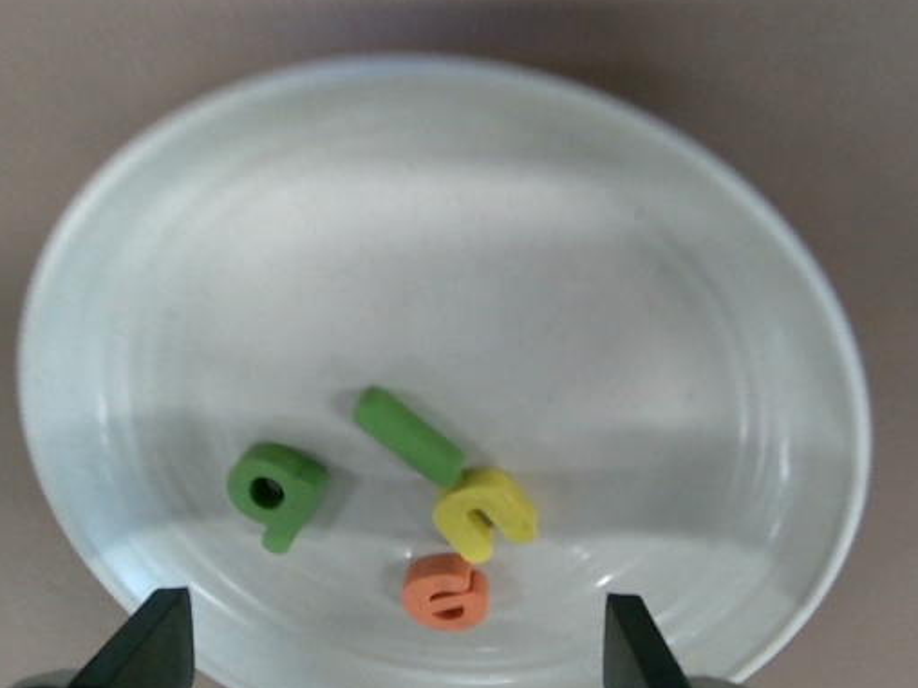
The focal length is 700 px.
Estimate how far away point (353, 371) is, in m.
0.18
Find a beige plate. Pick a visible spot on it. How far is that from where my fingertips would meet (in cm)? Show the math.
Where the fingertips would meet: at (404, 607), depth ≈ 16.4 cm
Beige plate: at (591, 223), depth ≈ 15.2 cm
Ahead = object depth - fingertip depth = 15.2 - 16.4 = -1.2 cm
Right of the fingertips ≈ 4.1 cm
Down from the fingertips ≈ -8.8 cm
Total distance = √(ahead² + right² + down²) = √((-1.2)² + 4.1² + (-8.8)²) = 9.8 cm
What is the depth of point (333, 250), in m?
0.16
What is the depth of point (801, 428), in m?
0.16
